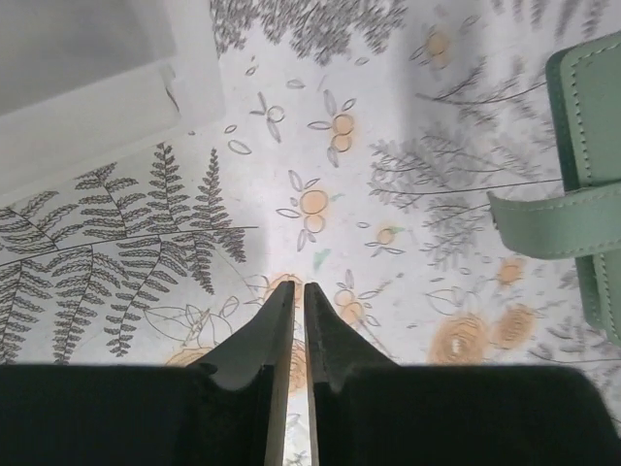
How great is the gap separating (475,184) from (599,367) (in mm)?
185

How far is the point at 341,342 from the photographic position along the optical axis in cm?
9.0

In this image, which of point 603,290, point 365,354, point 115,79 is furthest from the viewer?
point 603,290

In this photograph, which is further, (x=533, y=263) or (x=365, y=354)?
(x=533, y=263)

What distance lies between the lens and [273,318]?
0.106 meters

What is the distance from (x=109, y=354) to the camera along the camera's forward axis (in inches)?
6.69

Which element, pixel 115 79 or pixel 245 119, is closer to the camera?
pixel 115 79

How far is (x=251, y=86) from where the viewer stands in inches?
6.65

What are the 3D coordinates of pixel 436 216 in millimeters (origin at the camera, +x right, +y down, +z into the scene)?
(65, -8, 216)

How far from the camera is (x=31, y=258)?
0.152 meters

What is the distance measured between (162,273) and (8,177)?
70 millimetres

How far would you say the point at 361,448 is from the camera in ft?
0.102

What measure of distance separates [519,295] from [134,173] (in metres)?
0.223

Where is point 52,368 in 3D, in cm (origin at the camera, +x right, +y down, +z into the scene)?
(-2.1, 1.1, 3.4)

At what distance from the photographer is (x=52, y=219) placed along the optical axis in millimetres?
152

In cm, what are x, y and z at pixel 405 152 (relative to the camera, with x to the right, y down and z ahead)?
(4.6, -3.8, 20.2)

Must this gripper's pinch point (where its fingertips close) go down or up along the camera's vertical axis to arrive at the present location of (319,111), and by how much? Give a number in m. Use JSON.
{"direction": "up", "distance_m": 0.073}

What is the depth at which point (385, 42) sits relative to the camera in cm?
18.6

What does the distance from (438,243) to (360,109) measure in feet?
0.269

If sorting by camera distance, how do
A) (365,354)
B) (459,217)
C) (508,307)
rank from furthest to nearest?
(508,307) > (459,217) > (365,354)

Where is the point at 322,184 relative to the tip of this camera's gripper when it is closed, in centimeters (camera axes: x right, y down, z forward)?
(0.9, -4.2, 4.0)

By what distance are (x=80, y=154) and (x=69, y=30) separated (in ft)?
0.176

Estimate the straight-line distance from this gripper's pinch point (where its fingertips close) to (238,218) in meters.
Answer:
0.048

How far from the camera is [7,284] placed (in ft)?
0.496

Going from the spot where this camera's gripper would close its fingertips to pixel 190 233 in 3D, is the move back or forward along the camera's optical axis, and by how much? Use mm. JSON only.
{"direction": "forward", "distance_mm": 23}

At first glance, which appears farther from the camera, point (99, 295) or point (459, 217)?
point (459, 217)

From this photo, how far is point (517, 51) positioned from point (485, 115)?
0.036 metres
